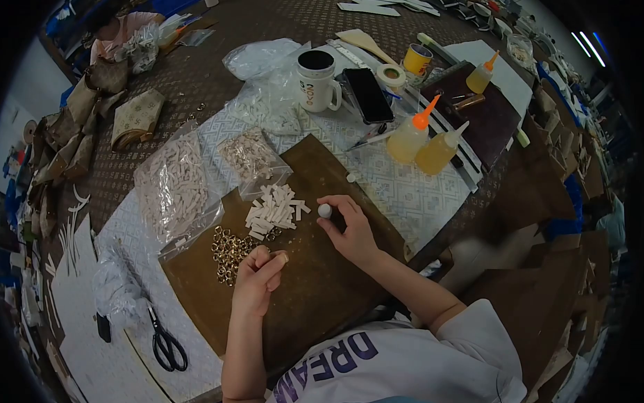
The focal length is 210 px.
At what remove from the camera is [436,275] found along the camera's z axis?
33.26 inches

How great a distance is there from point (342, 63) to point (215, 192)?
0.511 metres

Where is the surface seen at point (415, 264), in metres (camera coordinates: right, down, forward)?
(0.193, 0.127, 0.397)

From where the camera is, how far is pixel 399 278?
1.105 feet

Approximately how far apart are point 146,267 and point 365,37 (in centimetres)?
96.6

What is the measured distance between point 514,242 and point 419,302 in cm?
179.2

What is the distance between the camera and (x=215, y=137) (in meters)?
0.461

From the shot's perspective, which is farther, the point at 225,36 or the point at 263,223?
the point at 225,36

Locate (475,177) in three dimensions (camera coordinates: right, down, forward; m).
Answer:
(0.406, -0.066, 0.458)

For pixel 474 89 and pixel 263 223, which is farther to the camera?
pixel 474 89

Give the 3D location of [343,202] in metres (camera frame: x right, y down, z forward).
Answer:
(0.036, 0.002, 0.351)

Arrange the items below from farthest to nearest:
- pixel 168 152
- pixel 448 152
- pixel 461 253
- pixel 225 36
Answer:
pixel 461 253 > pixel 225 36 > pixel 168 152 > pixel 448 152

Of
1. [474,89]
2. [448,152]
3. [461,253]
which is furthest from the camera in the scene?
[461,253]

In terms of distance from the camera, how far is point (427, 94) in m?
0.495

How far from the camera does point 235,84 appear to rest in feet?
1.730

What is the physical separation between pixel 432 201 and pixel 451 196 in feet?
0.199

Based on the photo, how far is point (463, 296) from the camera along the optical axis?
1252mm

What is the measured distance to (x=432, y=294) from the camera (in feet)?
1.093

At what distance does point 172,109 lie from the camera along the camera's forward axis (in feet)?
1.628

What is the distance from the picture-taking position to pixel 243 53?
492mm

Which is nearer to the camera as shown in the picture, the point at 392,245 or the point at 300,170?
the point at 392,245

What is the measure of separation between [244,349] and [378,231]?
0.328 m

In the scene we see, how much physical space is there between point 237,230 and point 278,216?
85 millimetres
